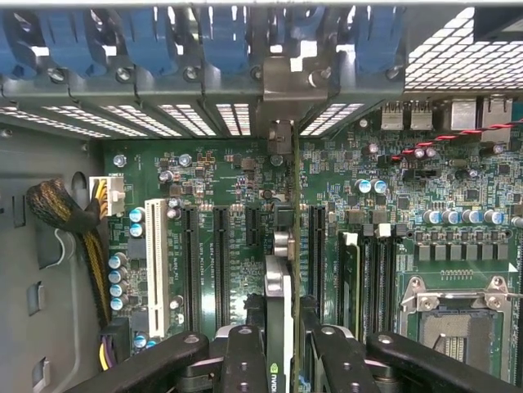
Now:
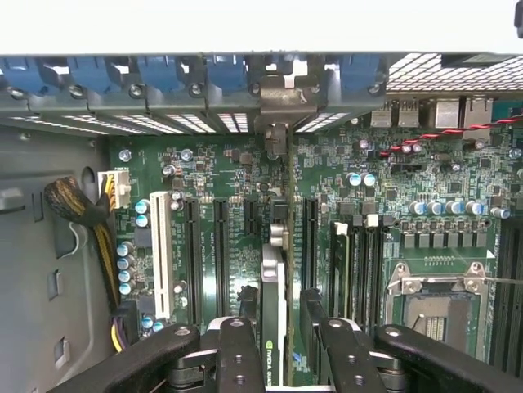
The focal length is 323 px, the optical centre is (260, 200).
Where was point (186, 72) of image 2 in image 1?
[180, 53]
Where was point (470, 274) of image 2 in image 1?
[491, 290]
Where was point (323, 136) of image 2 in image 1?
[329, 140]
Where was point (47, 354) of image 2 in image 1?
[23, 378]
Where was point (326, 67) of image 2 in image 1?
[338, 49]
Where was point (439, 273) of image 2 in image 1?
[457, 289]
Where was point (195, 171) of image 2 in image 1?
[194, 177]
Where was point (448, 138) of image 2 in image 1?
[463, 143]
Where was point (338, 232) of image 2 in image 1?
[348, 243]
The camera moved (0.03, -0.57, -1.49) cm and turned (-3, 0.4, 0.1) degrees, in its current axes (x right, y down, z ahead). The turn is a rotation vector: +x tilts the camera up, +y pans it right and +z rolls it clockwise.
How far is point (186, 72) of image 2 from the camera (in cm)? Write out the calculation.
In image 1: (180, 53)
Lens distortion: small
With the camera's turn undone = (180, 53) rotated by (3, -0.4, -0.1) degrees = (175, 32)
Parallax in y = 32 − 72 = -40 px
Pixels from centre = 32 − 200 = -168 px
Depth = (focal length × move down − pixels from centre × move ahead) ÷ parallax = (323 × (-0.57) − (-168) × (-1.49)) ÷ (-40) = (-184.11 − 250.32) ÷ (-40) = -434.43 ÷ (-40) = 10.9 cm
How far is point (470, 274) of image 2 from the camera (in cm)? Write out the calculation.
In image 1: (491, 290)
Lens distortion: small
With the camera's turn undone = (491, 290) rotated by (3, -0.4, -0.1) degrees = (485, 271)
Parallax in x = 485 − 470 = 15 px
Pixels from centre = 485 − 260 = 225 px
Depth = (focal length × move right − pixels from centre × move ahead) ÷ parallax = (323 × 0.03 − 225 × (-1.49)) ÷ 15 = (9.69 − (-335.25)) ÷ 15 = 344.94 ÷ 15 = 23.0 cm
